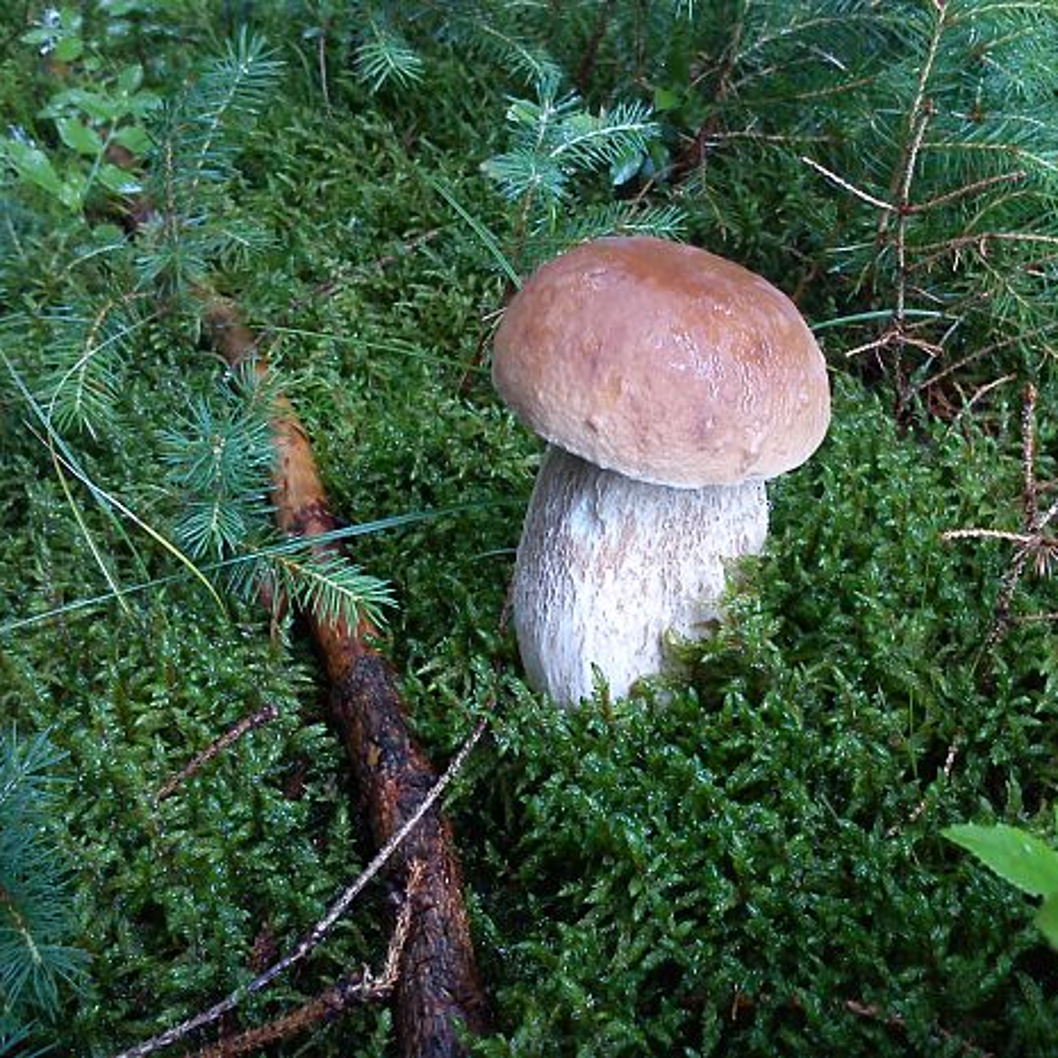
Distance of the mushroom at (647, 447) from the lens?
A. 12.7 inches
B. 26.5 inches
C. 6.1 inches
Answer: A
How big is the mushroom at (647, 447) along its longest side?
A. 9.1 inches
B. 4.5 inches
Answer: B
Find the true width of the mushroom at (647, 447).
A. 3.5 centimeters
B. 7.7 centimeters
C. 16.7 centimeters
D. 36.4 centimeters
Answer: B
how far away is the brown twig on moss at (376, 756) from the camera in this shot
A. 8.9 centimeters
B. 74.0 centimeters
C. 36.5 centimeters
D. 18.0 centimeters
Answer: C
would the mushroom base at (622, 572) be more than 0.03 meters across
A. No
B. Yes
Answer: B
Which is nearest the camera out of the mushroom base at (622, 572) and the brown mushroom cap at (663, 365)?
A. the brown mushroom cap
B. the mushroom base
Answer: A
